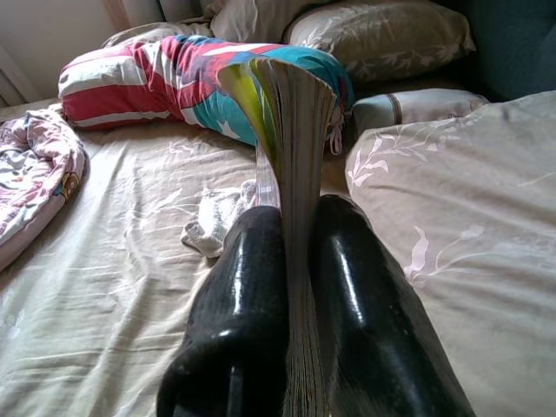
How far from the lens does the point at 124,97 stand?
89.0 centimetres

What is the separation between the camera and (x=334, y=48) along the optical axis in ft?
2.485

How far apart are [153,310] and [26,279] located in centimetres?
27.4

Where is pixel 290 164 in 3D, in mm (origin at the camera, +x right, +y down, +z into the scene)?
(4, -10, 88)

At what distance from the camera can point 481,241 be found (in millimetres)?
352

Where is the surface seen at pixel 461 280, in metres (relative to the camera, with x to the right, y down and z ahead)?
(0.182, 0.073, 0.334)

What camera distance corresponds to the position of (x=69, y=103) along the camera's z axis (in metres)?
0.941

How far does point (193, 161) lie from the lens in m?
0.780

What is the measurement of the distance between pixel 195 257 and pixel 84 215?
296 millimetres

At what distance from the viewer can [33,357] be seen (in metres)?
0.479

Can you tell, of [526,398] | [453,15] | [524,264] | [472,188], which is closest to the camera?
[526,398]

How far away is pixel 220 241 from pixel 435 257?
0.325 m

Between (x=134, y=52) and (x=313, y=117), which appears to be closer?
(x=313, y=117)

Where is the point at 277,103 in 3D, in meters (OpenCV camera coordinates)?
(0.001, -0.025, 0.086)

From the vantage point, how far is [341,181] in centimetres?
62.3

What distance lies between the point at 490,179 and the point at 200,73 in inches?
23.37

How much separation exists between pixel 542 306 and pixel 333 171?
0.406 meters

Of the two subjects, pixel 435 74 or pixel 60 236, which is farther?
pixel 435 74

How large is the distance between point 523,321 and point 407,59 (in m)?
0.669

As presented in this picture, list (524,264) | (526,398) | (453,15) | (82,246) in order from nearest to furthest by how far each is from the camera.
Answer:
(526,398)
(524,264)
(82,246)
(453,15)

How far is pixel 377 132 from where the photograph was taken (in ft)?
1.825

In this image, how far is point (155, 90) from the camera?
0.852 metres

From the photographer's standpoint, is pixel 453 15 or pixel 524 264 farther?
pixel 453 15
